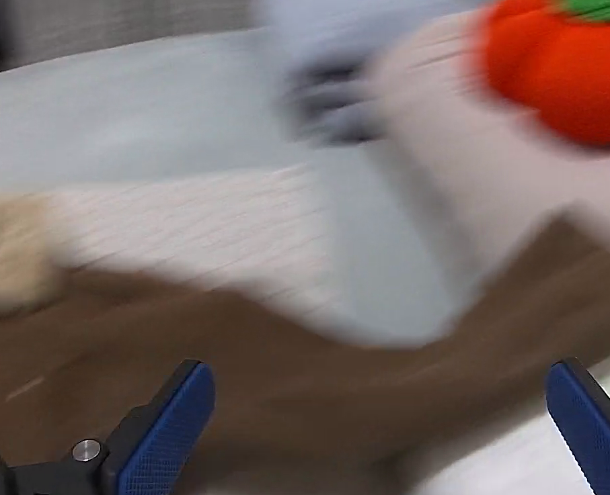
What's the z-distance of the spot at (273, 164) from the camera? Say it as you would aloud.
Sixty-four centimetres.
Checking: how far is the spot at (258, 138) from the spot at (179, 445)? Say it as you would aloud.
Sixty-six centimetres.
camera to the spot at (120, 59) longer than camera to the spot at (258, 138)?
Yep.
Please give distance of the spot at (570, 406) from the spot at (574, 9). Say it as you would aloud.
Forty-eight centimetres.
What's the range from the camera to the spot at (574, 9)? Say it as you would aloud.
Thirty-four centimetres.
